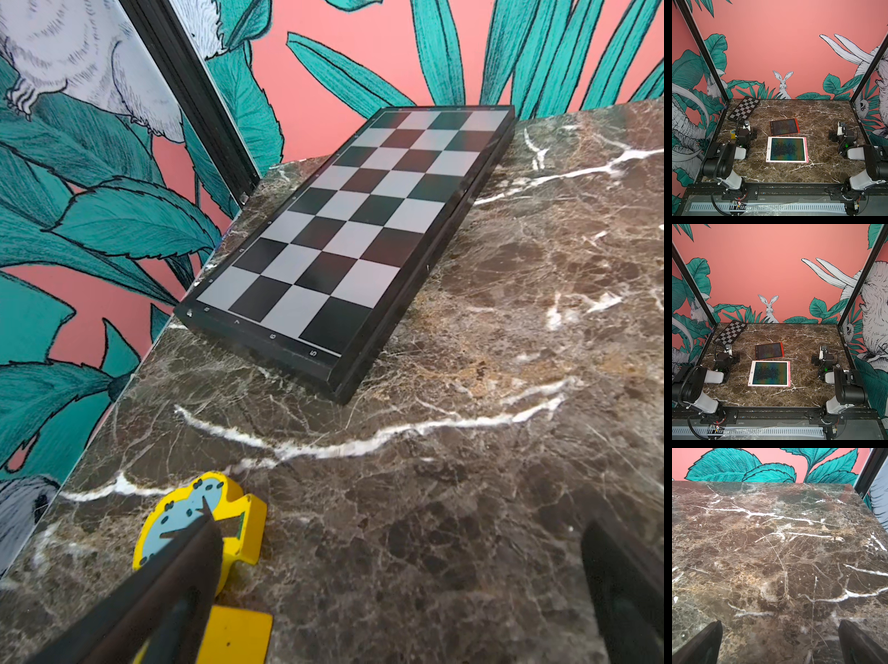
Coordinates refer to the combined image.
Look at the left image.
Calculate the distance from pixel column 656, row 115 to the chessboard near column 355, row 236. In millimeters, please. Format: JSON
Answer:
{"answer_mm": 275}
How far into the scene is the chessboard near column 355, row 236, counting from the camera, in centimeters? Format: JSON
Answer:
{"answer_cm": 25}
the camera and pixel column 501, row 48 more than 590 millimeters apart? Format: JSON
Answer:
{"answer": false}
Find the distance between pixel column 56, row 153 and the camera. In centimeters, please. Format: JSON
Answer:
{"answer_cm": 32}
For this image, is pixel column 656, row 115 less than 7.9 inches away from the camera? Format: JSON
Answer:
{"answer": false}
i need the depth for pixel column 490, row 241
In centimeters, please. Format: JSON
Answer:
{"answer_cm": 24}
